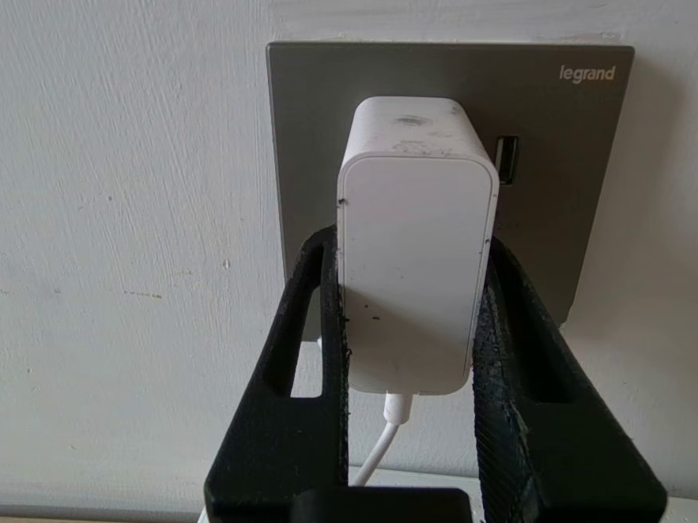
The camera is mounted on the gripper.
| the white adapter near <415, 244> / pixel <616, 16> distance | 8 cm |
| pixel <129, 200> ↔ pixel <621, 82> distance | 14 cm |
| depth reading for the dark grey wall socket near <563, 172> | 14 cm |
